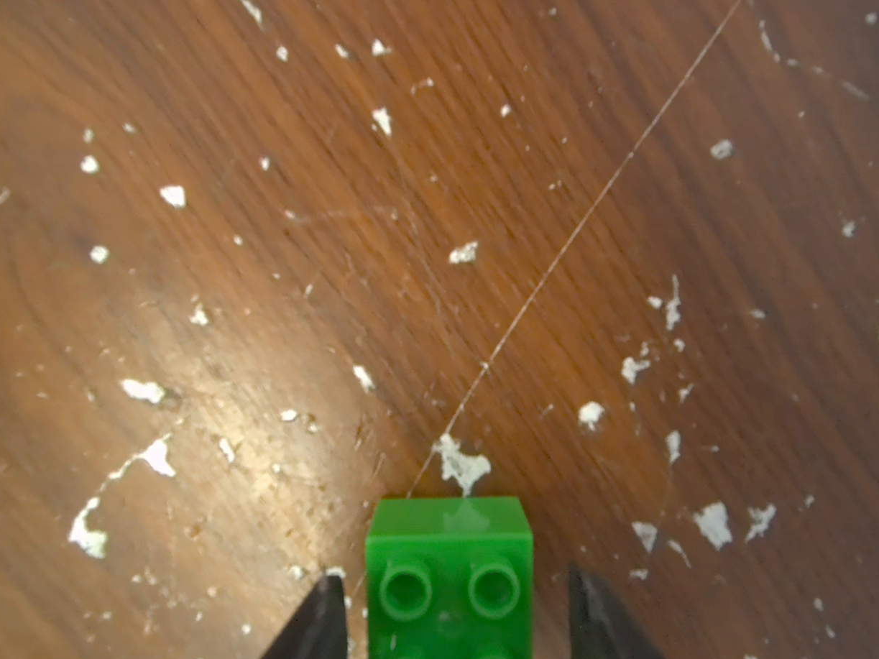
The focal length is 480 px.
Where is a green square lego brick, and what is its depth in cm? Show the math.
Pixel: (447, 550)
Edges: (368, 603), (531, 601)
Size in the image = sqrt((531 - 368)**2 + (603 - 601)**2) = 163 px
Real size ~ 3.0 cm
Depth = focal length * real size / size in the image = 480 * 3.0 / 163 = 8.8 cm
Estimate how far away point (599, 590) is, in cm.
8.8
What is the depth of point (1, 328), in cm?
10.5
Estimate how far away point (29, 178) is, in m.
0.104
